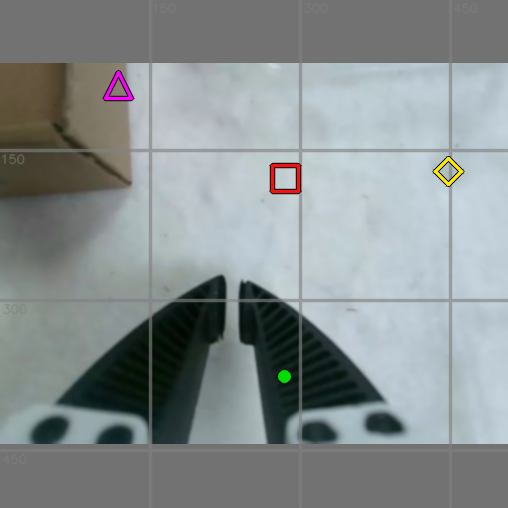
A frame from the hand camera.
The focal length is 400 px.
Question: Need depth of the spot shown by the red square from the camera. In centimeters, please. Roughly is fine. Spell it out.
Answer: Eighteen centimetres.

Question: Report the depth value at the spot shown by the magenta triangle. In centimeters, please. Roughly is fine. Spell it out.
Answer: Sixteen centimetres.

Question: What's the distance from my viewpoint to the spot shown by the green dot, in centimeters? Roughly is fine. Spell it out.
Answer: Ten centimetres.

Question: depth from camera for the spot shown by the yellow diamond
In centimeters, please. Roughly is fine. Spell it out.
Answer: Eighteen centimetres.

